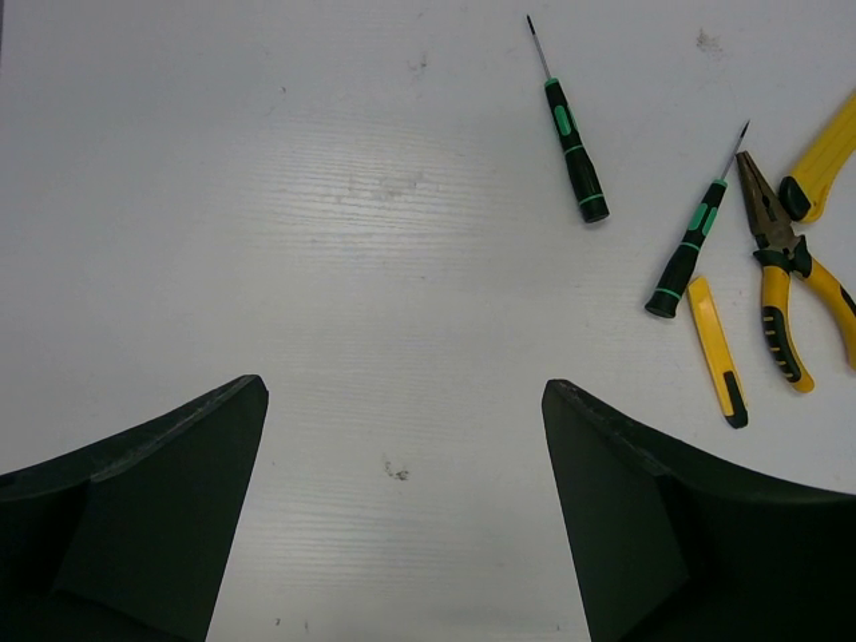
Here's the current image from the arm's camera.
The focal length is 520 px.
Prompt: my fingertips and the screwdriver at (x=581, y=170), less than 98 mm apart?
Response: no

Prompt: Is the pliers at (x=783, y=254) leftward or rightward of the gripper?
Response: right

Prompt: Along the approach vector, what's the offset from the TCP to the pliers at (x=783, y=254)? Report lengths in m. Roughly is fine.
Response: 0.17 m

